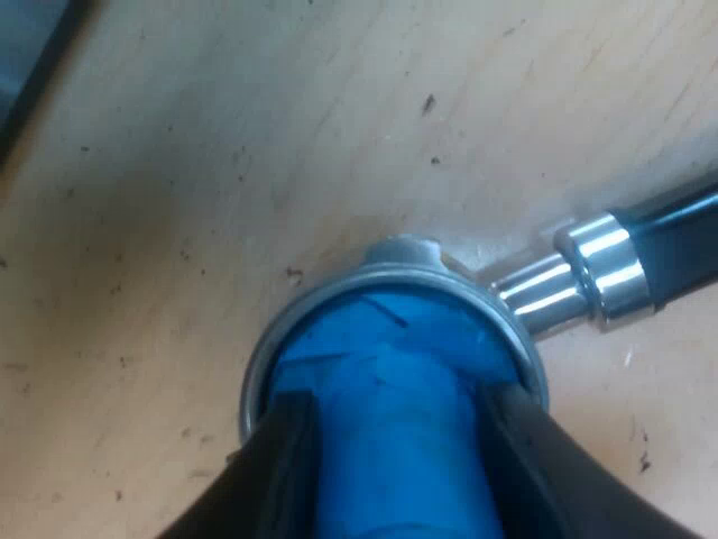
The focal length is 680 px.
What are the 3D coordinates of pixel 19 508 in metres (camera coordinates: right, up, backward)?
(-0.080, -0.051, -0.158)

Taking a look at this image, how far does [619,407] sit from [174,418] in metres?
0.105

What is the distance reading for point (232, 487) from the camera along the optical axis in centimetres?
8.5

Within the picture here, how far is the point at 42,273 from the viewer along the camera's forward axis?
154mm

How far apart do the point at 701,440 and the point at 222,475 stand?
0.413 feet

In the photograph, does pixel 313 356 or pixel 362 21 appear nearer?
pixel 313 356

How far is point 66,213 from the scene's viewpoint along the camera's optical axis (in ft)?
0.503

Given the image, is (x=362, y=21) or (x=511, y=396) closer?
(x=511, y=396)

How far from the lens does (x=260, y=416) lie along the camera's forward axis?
11.4 cm

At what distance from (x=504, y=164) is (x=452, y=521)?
99 mm

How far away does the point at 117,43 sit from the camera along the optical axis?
0.495 ft

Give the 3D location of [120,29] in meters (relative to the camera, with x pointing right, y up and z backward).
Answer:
(-0.054, 0.056, -0.151)

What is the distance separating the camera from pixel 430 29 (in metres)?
0.154

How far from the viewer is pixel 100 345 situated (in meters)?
0.156

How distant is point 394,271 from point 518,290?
0.121 feet

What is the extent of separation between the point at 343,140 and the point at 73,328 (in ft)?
0.245

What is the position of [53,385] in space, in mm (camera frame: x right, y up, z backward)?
(-72, -23, -156)

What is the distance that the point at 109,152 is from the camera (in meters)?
0.153

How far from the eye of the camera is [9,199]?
6.00 inches

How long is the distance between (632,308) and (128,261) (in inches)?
4.31
